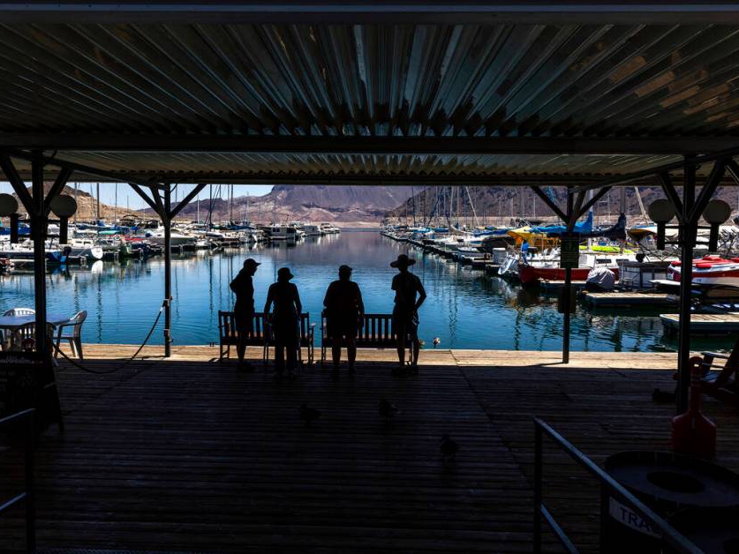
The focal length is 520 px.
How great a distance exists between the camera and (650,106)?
5.16 metres

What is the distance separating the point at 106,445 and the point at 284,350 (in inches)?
171

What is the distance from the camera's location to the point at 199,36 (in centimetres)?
351

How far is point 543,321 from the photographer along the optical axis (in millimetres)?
23265

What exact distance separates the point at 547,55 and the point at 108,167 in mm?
7881

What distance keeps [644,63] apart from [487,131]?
2.33 meters

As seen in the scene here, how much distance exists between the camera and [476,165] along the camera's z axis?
29.0 feet

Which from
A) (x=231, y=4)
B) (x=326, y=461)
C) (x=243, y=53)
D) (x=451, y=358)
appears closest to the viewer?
(x=231, y=4)

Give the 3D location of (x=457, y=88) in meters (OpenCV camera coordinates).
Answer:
(0.78, -1.66, 4.66)

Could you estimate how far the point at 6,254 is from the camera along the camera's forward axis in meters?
39.5

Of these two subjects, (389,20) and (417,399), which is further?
(417,399)

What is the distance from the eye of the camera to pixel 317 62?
4.00 meters

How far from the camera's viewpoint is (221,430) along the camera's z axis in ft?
19.1

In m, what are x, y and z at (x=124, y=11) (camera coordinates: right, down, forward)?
(-1.15, -1.25, 2.42)

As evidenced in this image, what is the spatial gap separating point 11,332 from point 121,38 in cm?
776

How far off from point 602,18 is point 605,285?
27.2 m

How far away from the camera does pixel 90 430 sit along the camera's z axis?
5.80 metres

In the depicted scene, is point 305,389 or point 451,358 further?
point 451,358

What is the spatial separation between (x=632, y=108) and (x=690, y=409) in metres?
2.92

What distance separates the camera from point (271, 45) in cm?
371

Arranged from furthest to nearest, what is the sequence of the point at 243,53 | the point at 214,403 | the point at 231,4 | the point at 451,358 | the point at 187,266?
the point at 187,266 > the point at 451,358 > the point at 214,403 > the point at 243,53 > the point at 231,4

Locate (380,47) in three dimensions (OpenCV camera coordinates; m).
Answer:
(0.07, -1.63, 3.71)

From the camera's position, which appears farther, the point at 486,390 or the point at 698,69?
the point at 486,390
